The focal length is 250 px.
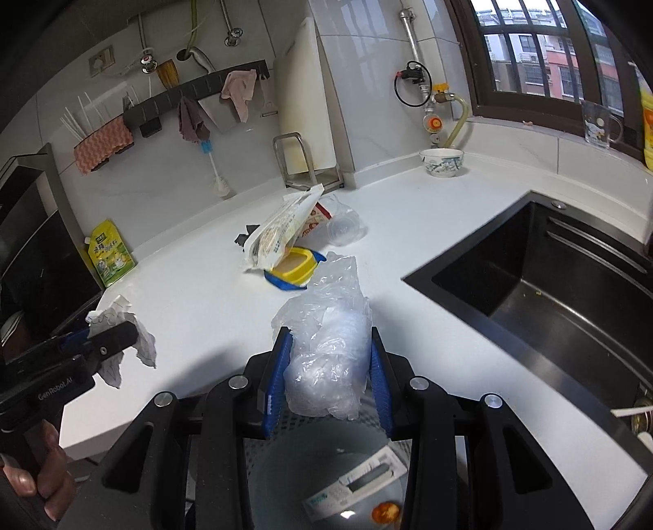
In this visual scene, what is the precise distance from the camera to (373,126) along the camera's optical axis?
1.736 ft

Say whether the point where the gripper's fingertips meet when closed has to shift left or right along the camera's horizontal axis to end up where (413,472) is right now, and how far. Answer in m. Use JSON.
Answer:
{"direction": "right", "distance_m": 0.020}

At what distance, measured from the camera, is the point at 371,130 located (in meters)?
0.533

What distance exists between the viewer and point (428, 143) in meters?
0.627

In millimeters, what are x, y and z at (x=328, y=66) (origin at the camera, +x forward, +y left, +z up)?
(407, -2, 467)

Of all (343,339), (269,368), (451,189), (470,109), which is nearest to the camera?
(269,368)

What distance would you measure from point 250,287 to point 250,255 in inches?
1.93

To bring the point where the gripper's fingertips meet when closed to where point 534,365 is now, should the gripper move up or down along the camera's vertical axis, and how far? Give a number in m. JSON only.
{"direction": "down", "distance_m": 0.037}

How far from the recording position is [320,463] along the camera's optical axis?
32.7cm

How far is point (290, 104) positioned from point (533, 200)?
0.603 m

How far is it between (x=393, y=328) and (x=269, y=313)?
0.144 metres

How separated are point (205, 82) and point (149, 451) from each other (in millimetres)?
747

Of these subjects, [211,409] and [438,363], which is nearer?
[211,409]

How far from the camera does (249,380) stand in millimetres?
78

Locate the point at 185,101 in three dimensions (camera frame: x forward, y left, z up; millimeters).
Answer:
(442, 360, 451)

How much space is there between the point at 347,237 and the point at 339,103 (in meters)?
0.340

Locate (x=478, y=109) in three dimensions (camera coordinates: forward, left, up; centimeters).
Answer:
(53.3, -46.0, 51.6)

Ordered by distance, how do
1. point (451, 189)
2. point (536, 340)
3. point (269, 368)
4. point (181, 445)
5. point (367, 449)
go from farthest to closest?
1. point (451, 189)
2. point (536, 340)
3. point (367, 449)
4. point (269, 368)
5. point (181, 445)

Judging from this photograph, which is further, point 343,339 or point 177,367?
point 177,367

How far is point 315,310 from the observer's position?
0.118 m

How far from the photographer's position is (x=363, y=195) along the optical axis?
20.90 inches

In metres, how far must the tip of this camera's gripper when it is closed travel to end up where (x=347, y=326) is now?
0.024

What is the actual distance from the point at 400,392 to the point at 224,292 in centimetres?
32.4

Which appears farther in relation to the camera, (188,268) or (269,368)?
(188,268)

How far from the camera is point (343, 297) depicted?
0.414 ft

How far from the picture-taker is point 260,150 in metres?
0.663

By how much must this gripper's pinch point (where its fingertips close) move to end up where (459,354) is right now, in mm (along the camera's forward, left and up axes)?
(56, -110, -28)
